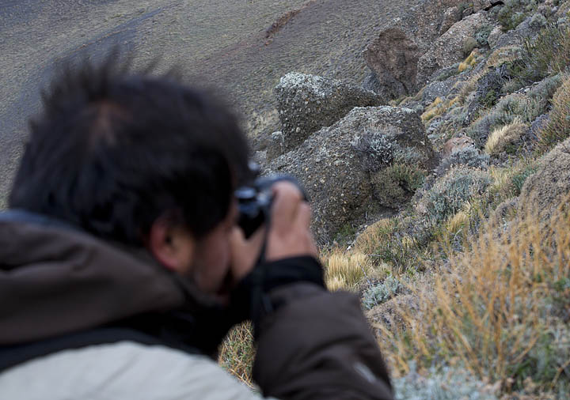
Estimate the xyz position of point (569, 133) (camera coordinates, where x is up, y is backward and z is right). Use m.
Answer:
(0.62, -4.81, 2.65)

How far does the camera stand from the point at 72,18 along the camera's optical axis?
52062 millimetres

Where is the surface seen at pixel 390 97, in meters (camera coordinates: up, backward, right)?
(3.86, -19.44, 3.98)

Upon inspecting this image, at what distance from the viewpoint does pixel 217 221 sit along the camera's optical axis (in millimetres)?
1078

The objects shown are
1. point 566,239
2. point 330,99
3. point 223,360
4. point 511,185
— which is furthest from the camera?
point 330,99

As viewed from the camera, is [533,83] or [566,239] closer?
[566,239]

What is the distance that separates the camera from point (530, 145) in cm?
583

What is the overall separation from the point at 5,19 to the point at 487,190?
60.9 metres

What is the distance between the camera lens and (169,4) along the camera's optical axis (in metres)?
51.0

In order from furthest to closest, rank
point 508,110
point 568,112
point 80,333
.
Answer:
1. point 508,110
2. point 568,112
3. point 80,333

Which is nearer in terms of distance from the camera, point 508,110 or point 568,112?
point 568,112

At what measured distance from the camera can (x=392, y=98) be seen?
19406 mm

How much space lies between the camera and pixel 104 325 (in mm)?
955

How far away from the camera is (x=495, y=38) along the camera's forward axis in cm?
1541

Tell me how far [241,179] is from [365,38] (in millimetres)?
31907

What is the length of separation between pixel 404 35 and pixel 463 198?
15687mm

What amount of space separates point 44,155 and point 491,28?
58.4 ft

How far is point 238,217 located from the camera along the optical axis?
47.1 inches

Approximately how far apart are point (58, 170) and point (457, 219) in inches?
148

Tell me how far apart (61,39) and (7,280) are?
5351 centimetres

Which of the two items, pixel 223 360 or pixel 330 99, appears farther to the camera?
pixel 330 99

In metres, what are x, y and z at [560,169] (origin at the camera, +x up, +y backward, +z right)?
(0.16, -2.77, 1.48)

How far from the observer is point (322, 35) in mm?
35281
